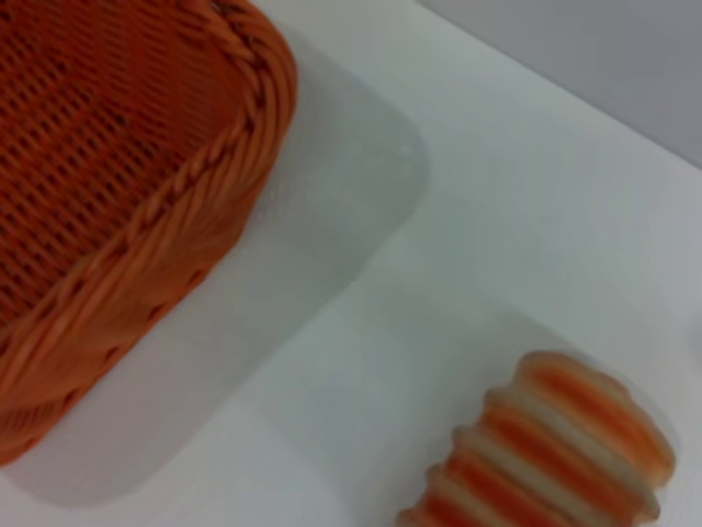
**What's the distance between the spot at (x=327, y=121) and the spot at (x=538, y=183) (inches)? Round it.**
approximately 4 in

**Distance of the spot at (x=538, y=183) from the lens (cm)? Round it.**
approximately 26 cm

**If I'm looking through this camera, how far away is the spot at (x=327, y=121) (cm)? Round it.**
approximately 28 cm

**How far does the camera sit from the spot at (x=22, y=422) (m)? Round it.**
approximately 0.20 m

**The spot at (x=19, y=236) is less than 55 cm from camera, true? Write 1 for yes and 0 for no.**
1

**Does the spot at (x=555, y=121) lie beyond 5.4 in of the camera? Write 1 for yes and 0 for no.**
1

